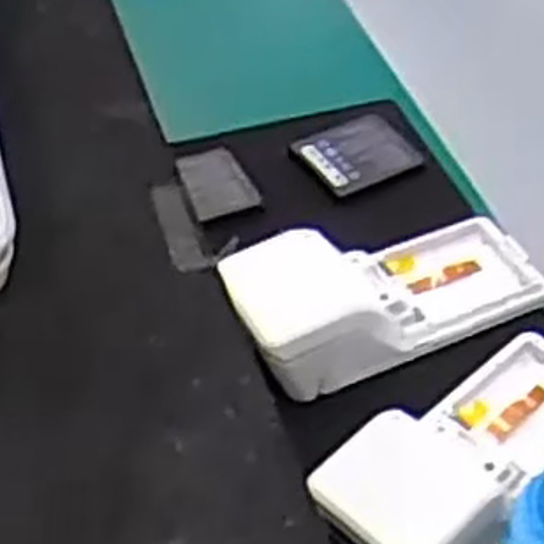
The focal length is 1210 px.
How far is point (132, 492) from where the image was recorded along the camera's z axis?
0.147 m

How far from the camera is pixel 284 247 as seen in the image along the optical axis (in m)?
0.699

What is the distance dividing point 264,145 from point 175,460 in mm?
697

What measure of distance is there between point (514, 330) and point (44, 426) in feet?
1.989

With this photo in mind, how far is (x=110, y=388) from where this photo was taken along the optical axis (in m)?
0.159

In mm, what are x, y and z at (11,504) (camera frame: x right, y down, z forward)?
(-31, 27, 145)

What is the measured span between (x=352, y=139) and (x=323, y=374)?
0.710ft

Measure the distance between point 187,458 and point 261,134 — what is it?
70.9 centimetres

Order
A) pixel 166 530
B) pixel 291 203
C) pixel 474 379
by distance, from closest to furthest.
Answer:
pixel 166 530 < pixel 474 379 < pixel 291 203

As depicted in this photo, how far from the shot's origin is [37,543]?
0.466 ft

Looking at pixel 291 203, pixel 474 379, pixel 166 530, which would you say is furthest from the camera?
pixel 291 203

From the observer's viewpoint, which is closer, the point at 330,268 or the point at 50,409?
the point at 50,409

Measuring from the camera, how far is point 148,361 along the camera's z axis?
0.161 meters

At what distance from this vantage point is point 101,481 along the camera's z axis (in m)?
0.148

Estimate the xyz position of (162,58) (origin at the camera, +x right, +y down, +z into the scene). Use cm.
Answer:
(-11.6, -22.8, 131.3)

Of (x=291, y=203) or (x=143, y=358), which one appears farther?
(x=291, y=203)

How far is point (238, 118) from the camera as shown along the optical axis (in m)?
1.371

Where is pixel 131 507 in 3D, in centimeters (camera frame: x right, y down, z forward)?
(-1.7, 2.8, 14.5)

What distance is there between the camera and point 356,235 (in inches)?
31.63

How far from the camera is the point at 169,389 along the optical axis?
6.20 inches

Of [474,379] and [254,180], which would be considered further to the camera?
[254,180]

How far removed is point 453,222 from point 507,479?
22.6 cm

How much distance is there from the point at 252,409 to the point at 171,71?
120.0 cm
